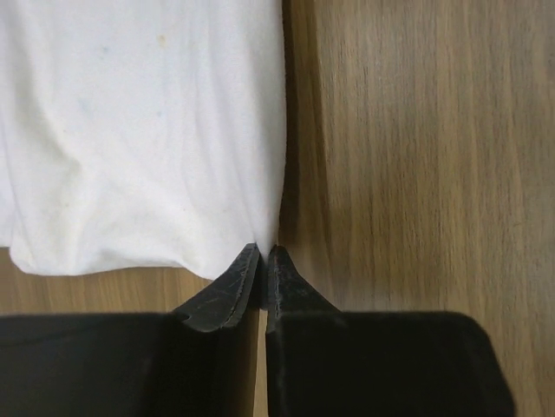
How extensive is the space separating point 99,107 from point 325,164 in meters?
0.148

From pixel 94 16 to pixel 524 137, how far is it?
22.9 cm

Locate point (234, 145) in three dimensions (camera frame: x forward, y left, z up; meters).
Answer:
(0.157, 0.021, 0.031)

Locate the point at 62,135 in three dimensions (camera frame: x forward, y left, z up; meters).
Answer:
(0.227, 0.147, 0.053)

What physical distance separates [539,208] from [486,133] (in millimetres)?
35

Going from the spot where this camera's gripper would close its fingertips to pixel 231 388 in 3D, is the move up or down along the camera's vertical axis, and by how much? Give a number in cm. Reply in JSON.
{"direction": "down", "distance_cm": 1.8}

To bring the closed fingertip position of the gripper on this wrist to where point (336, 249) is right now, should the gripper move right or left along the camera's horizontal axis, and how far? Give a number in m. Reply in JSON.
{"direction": "right", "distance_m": 0.034}

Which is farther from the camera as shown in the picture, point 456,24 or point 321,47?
point 321,47

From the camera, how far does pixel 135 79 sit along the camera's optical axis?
0.634 feet

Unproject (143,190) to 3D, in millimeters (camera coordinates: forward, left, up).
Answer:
(205, 83, 14)

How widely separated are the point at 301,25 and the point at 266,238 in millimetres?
102

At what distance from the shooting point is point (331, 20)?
0.503 ft

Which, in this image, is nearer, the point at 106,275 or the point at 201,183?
the point at 201,183

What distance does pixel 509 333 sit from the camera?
139mm

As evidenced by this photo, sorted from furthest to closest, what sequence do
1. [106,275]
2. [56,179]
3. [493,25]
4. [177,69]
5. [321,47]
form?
[106,275]
[56,179]
[177,69]
[321,47]
[493,25]

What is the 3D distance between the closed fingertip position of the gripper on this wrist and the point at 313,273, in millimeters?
39

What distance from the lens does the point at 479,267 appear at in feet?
0.462

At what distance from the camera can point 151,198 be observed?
0.668 feet

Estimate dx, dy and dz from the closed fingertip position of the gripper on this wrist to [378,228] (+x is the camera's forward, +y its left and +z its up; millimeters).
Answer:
(9, -52, 9)

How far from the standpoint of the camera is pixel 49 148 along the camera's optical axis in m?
0.232

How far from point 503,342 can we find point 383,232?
0.067m

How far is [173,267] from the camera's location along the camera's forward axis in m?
0.224

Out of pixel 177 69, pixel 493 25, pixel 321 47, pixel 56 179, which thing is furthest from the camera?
pixel 56 179

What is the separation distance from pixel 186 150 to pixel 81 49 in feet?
0.322

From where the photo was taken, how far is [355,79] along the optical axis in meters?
0.152

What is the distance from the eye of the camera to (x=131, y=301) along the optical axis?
9.84 inches

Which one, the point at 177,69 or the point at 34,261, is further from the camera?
the point at 34,261
